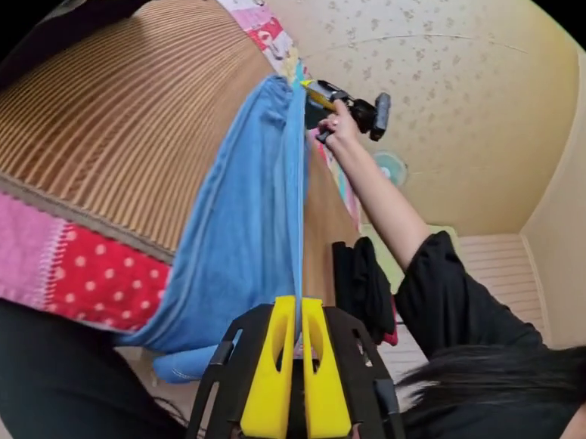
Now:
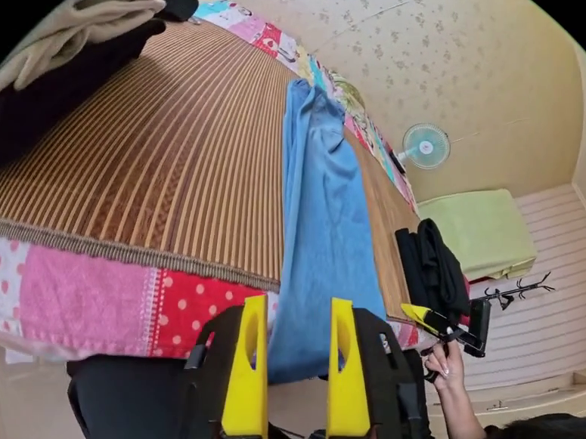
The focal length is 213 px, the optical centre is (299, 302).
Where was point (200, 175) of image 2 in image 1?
[135, 140]
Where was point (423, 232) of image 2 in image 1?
[358, 248]
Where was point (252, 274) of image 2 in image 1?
[158, 246]
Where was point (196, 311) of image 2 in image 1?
[93, 271]
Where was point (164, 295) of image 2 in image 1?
[65, 248]
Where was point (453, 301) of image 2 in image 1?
[377, 317]
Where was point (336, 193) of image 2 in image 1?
[274, 192]
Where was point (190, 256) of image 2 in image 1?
[98, 215]
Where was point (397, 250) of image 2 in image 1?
[330, 261]
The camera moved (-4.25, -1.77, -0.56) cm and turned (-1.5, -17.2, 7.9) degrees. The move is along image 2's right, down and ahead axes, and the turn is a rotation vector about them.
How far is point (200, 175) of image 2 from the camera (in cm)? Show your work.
Match in image 1: (135, 140)
Lens distortion: too large to triangulate
Depth by eye ≈ 21.4 cm
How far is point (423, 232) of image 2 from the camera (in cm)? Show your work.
Match in image 1: (358, 248)
Lens distortion: too large to triangulate
Depth by eye ≈ 69.4 cm
